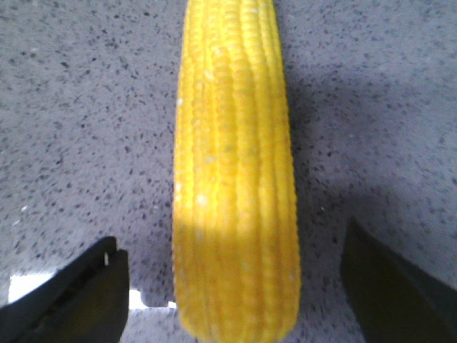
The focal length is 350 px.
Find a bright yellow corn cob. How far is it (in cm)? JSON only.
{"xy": [237, 260], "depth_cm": 12.7}
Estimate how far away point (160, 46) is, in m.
0.186
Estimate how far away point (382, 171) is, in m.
0.179
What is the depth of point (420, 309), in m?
0.072
